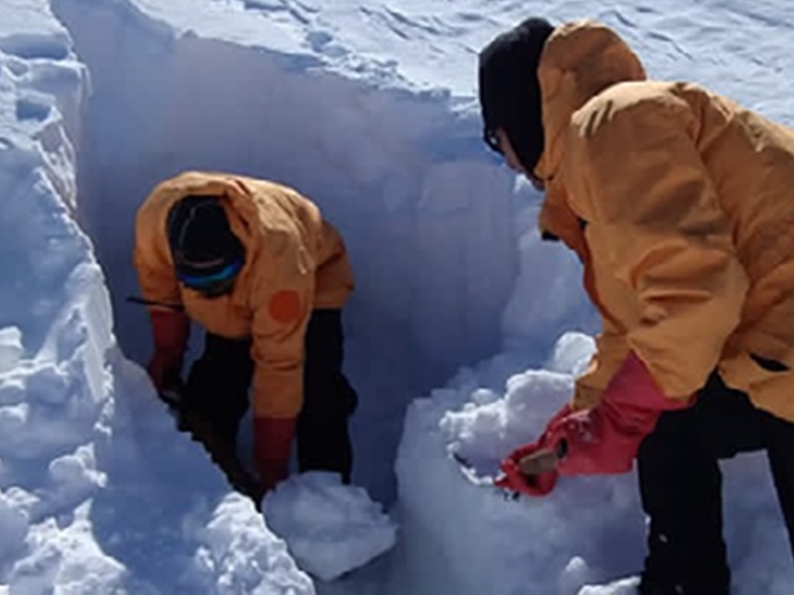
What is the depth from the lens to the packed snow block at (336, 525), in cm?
343.4
